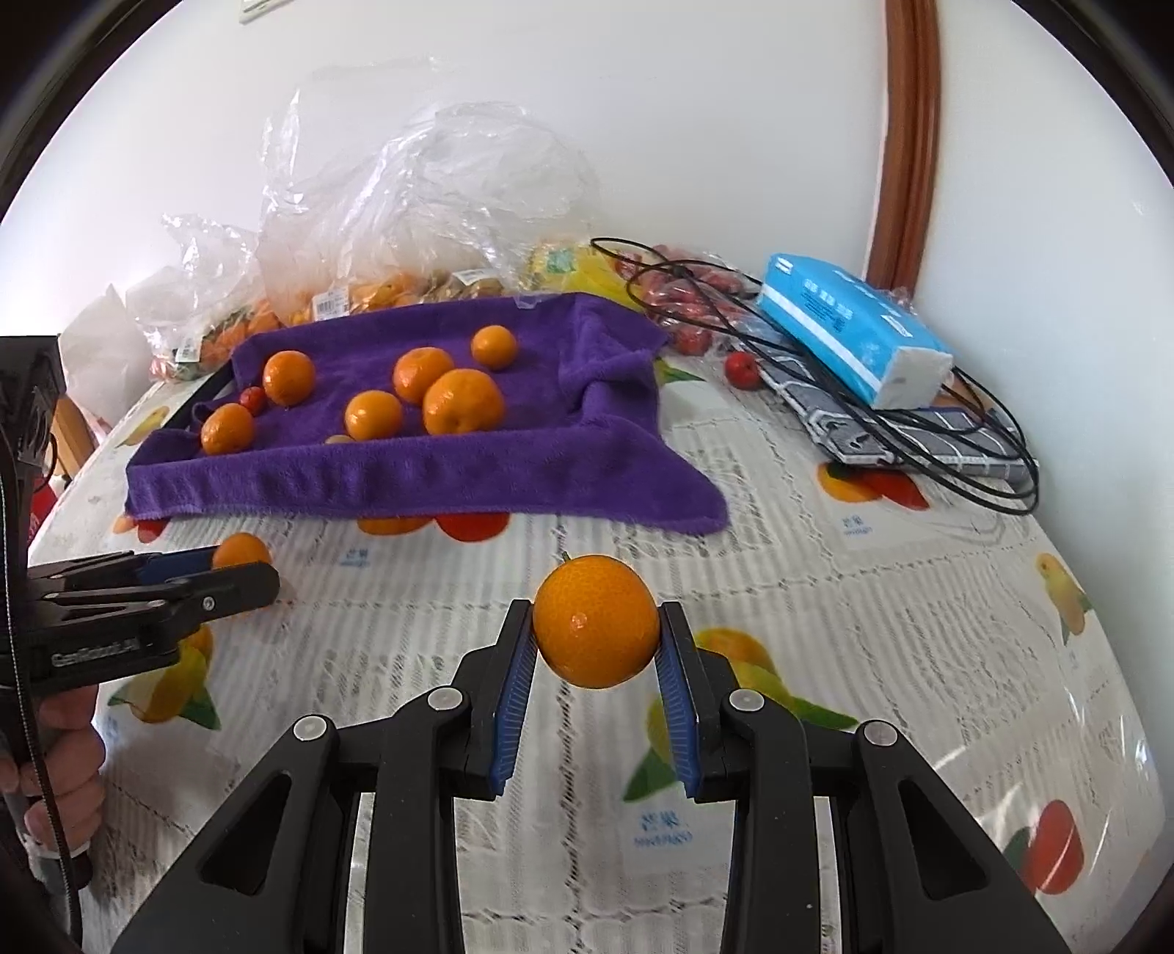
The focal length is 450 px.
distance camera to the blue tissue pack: 25.0 cm
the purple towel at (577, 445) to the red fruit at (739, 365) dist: 16.8 cm
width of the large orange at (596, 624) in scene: 3.0 cm
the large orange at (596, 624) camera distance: 9.9 cm
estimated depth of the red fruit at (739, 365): 30.0 cm
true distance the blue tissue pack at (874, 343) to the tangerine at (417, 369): 30.1 cm
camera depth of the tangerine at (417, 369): 26.1 cm
